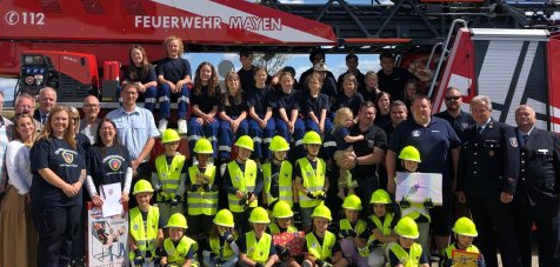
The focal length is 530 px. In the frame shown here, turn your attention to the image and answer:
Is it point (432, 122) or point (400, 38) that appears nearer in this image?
point (432, 122)

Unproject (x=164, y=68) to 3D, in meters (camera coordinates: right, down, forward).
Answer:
(-1.43, -0.80, 6.43)

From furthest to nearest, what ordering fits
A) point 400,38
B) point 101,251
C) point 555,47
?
point 400,38 > point 555,47 > point 101,251

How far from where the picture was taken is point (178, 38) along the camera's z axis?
682 cm

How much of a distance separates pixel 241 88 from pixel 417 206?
2.45 metres

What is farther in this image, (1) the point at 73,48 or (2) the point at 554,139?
(1) the point at 73,48

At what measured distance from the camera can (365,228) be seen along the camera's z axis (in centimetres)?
583

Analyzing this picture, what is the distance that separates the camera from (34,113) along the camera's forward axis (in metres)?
5.77

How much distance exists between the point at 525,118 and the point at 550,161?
48 centimetres

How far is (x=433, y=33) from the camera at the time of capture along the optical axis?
793cm

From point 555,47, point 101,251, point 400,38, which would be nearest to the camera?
point 101,251

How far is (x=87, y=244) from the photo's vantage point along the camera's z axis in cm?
538

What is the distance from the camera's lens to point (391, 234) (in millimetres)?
5565

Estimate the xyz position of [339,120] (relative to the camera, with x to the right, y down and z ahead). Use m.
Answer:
(0.65, -0.15, 5.93)

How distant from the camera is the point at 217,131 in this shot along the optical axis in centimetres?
614

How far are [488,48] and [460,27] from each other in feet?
1.63

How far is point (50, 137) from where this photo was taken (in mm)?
4987

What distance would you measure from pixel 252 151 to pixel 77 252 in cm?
215

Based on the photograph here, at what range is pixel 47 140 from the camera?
16.2 feet

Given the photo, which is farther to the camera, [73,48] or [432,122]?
[73,48]

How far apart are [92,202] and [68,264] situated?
65cm

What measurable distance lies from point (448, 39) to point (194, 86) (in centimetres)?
325

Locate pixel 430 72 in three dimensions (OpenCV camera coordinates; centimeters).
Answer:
(210, -87, 758)
